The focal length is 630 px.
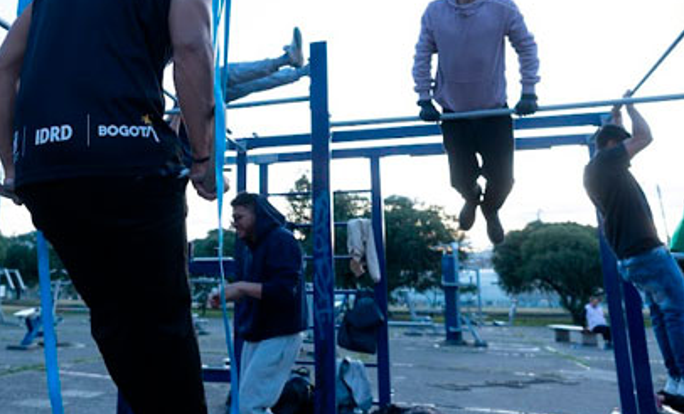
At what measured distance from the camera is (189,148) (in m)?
1.61

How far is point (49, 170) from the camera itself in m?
1.39

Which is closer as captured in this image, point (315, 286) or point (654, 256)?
point (315, 286)

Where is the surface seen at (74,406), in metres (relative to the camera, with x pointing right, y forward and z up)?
(-2.78, 6.38, -2.07)

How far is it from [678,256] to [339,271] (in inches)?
831

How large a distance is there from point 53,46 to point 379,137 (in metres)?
4.46

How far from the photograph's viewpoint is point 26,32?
163cm

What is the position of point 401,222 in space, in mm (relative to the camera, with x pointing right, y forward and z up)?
(2874, 33647, -713)

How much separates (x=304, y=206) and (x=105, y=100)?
350 inches

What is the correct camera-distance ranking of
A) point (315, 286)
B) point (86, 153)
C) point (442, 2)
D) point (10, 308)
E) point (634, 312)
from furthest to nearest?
point (10, 308), point (634, 312), point (442, 2), point (315, 286), point (86, 153)

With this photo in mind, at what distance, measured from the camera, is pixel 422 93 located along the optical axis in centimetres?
433

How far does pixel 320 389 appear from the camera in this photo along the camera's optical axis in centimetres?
345

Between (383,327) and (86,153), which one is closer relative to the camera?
(86,153)

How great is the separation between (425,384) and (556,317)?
43.2 meters

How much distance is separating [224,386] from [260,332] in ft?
13.3

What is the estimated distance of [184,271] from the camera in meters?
1.62

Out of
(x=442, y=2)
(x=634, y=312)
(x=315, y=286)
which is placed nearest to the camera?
(x=315, y=286)

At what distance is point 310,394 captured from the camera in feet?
20.8

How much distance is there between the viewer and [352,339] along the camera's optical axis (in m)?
6.01

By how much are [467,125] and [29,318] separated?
35.9 feet

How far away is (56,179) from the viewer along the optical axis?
4.52ft

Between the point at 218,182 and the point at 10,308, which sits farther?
the point at 10,308

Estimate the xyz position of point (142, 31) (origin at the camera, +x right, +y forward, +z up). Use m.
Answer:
(-0.52, 1.54, 0.46)
